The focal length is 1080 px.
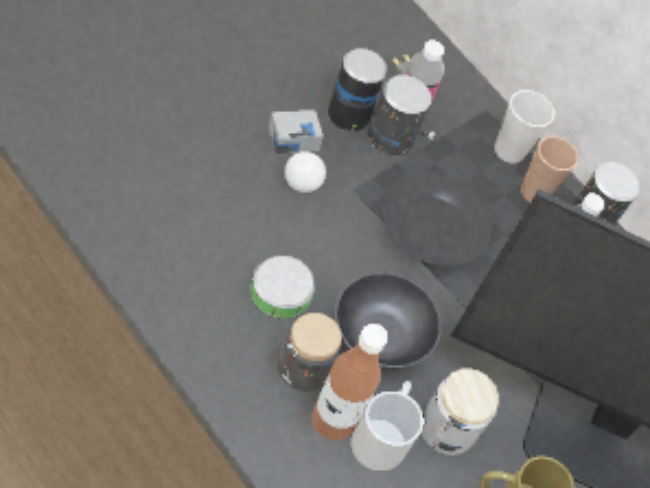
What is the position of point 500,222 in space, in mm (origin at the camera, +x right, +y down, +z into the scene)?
(271, -34, 1656)

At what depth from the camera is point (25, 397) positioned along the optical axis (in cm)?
221.8

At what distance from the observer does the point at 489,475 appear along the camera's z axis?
133.9 centimetres

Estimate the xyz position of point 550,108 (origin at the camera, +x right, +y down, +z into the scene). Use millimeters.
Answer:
(352, -213, 1671)

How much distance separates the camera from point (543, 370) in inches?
55.41

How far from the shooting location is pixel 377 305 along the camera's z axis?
1.520 meters

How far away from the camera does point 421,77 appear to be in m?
1.666

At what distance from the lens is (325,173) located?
1.590 meters

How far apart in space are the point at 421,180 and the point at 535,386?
14.42 inches

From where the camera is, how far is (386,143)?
65.43 inches

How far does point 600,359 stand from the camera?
1.341 m

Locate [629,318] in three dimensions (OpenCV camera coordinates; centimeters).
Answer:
(36.4, 8.9, 126.0)

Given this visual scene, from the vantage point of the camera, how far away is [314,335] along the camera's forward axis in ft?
4.475
